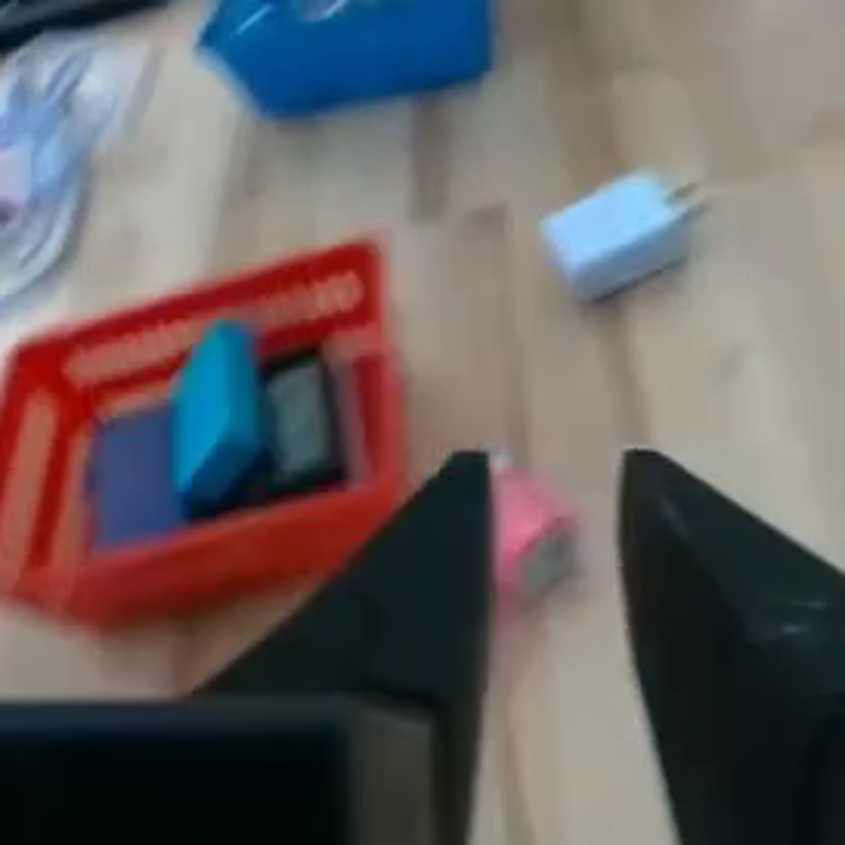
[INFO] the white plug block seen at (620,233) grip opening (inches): 1.5
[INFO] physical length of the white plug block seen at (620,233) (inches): 2.2
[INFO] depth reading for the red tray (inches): 15.4
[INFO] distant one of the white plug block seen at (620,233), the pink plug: white plug block
